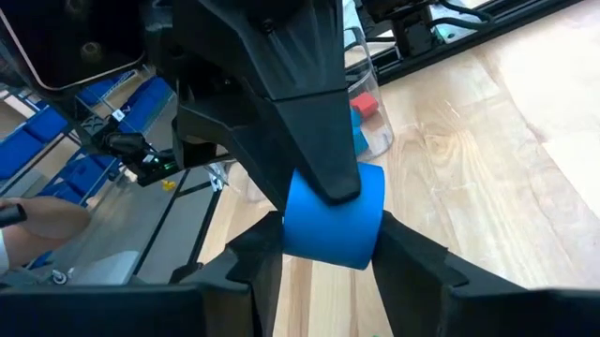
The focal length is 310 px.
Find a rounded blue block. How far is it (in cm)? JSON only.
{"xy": [330, 232], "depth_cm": 9.5}
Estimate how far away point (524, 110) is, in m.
0.31
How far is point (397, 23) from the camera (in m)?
0.43
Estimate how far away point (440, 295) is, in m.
0.06
